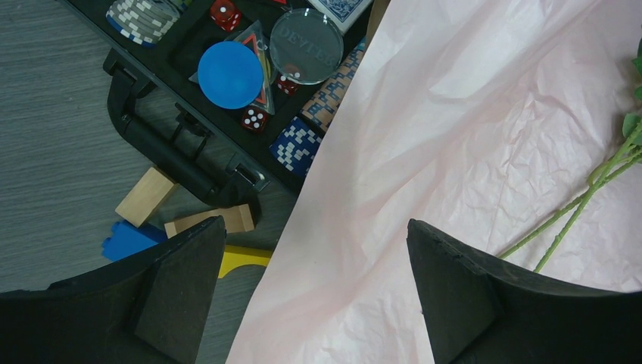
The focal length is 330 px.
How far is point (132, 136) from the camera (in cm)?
28.1
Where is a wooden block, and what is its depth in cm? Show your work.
Pixel: (154, 187)
Edge pixels: (127, 220), (165, 175)
Size in pixels = √((165 - 127)² + (220 - 175)²) = 59 px
Real size ≈ 5.1 cm
Depth = focal length · real size / size in pixels = 330 · 5.1 / 59 = 28.5 cm
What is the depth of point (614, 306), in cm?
4.6
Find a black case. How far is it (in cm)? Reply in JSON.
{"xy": [143, 68], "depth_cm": 24.6}
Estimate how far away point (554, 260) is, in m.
0.359
